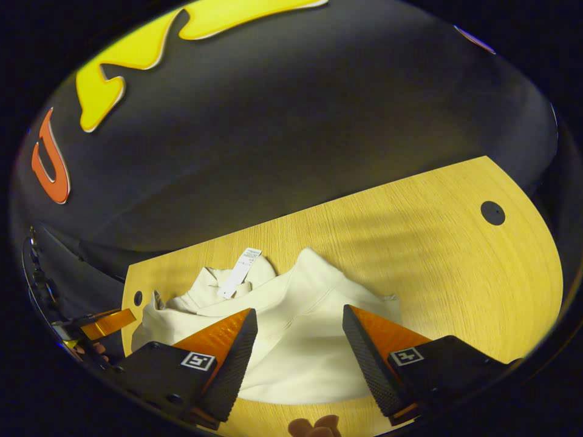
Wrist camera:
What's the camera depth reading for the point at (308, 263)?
27 centimeters
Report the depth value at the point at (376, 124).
24 centimeters
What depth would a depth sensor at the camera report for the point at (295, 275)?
27 centimeters
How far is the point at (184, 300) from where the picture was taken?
32 centimeters
